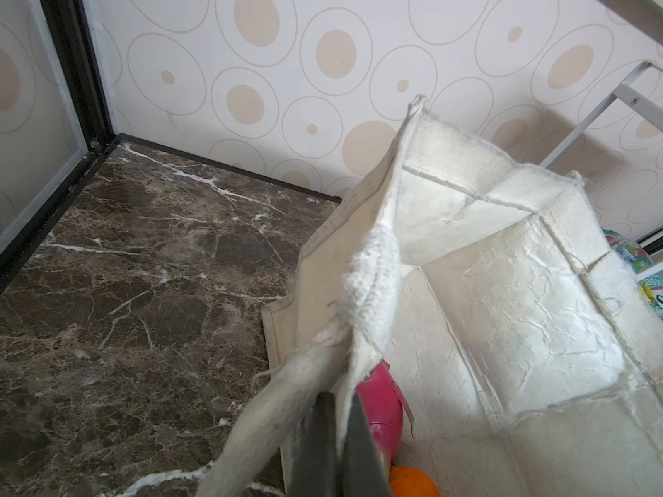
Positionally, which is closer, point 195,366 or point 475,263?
point 475,263

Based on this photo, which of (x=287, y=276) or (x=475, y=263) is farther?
(x=287, y=276)

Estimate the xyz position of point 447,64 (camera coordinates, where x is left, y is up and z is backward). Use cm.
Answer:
(-17.4, 25.7, -41.2)

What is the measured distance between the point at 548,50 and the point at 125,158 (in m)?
0.64

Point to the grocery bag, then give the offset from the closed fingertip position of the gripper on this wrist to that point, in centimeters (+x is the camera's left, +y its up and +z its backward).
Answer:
(502, 301), offset (-15.7, 0.5, -15.9)

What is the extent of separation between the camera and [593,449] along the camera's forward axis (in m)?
0.22

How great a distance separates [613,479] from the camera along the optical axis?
20.3 cm

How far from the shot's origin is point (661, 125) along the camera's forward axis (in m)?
0.28

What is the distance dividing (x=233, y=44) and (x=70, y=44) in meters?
0.20

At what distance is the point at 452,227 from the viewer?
0.675ft

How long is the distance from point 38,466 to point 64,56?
434mm

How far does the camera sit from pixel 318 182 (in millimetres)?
558

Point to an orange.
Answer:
[414, 481]

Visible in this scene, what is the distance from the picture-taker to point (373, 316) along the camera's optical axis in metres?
0.08

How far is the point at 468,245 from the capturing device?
0.851 feet

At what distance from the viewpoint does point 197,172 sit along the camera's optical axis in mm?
460

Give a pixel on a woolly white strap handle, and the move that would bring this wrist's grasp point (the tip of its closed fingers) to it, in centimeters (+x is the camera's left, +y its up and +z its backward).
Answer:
[286,400], offset (1.4, 1.1, 1.5)

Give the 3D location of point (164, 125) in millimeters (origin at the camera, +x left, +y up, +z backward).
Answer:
(278, 191, -469)

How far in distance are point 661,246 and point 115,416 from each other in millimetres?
1111

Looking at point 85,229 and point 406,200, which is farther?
point 85,229
